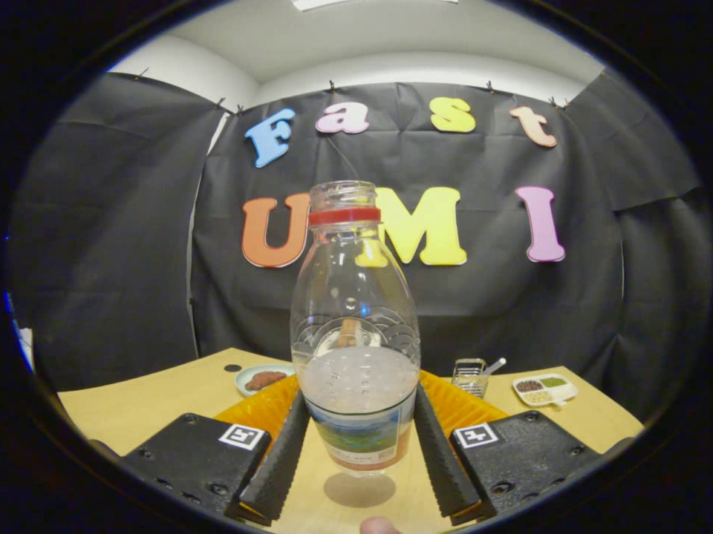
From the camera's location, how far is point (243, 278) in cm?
88.1

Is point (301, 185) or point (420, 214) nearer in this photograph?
point (420, 214)

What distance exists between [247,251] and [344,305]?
0.915 meters

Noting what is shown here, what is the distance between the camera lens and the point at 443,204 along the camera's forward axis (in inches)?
28.63

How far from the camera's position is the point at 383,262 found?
0.320 ft

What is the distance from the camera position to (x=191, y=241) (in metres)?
0.990

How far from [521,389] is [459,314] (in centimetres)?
32.0

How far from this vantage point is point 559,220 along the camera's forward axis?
23.91 inches

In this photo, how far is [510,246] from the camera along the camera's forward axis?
64.7 centimetres

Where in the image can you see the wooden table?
(137, 411)

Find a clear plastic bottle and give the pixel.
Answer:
(355,326)

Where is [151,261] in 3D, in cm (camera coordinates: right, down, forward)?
(-91.1, -4.1, 79.2)

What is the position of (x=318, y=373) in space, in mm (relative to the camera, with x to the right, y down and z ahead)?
(-16, 51, 92)

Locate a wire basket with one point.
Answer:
(470, 375)

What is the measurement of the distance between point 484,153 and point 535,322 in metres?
0.710

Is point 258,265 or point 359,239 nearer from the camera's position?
point 359,239

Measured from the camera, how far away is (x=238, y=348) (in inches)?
34.49

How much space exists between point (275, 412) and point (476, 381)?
0.485 meters

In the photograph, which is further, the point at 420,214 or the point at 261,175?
the point at 261,175

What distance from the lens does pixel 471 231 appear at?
69.3 centimetres
